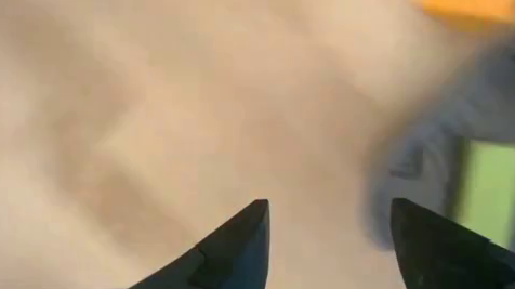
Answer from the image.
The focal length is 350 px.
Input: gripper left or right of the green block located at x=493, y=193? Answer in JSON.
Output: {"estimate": "left"}
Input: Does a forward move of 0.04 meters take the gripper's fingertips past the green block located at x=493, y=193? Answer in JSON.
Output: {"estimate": false}
